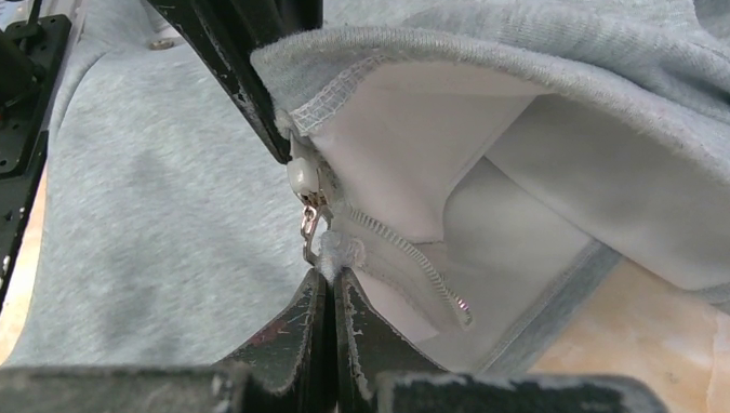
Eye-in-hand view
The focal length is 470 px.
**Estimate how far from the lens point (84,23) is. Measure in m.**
That's 0.392 m.

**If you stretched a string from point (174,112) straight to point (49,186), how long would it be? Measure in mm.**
I'd say 104 mm.

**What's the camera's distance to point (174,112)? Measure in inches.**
Roughly 13.6 in.

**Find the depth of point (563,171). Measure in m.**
Approximately 0.303 m.

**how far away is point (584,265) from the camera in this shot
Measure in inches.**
11.6 in, roughly.

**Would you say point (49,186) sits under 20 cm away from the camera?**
No.

